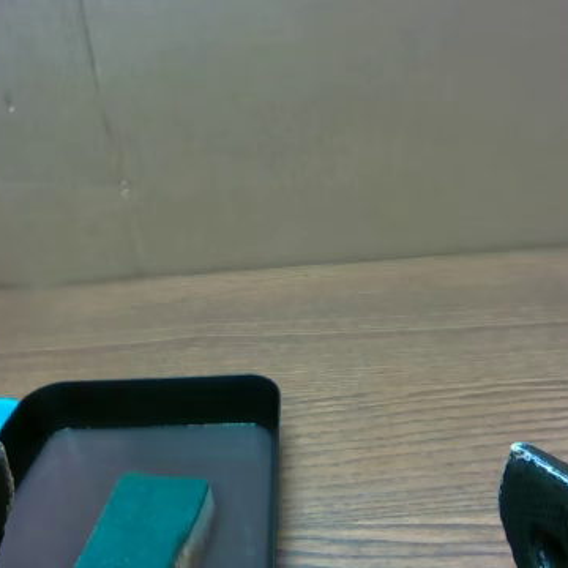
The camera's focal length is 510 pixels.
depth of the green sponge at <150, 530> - 267 millimeters
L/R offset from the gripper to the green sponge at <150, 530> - Left by 54 millimeters
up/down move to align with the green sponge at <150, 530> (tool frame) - Down by 159 millimeters
